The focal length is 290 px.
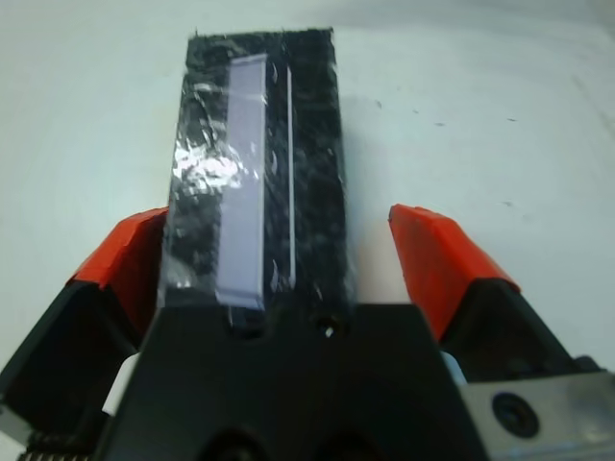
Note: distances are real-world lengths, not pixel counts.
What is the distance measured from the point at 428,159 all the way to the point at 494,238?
0.150 ft

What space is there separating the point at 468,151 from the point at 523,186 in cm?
2.8

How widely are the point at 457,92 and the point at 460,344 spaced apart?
13.7 centimetres

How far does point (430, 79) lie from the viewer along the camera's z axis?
158mm

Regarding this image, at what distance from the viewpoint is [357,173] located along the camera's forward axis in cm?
13.4

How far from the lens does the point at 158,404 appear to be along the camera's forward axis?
0.045 m

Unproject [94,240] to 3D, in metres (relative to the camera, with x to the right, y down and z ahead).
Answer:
(-0.086, -0.001, 0.126)

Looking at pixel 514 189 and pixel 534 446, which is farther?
pixel 514 189

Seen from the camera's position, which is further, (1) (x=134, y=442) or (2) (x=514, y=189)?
(2) (x=514, y=189)

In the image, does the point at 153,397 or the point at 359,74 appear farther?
the point at 359,74

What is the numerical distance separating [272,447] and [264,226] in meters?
0.055

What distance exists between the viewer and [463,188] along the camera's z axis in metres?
0.130

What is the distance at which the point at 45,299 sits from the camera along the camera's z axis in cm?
11.8

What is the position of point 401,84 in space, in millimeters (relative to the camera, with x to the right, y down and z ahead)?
(60, -85, 156)

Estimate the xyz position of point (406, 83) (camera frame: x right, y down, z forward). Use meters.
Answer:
(0.063, -0.087, 0.157)

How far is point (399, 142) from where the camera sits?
141 mm

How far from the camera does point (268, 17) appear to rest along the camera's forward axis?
0.593 ft

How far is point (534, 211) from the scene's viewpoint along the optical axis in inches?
4.86

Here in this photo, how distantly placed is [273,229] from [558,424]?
2.76 inches

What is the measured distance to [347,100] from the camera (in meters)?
0.152

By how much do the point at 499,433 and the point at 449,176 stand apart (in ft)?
0.378
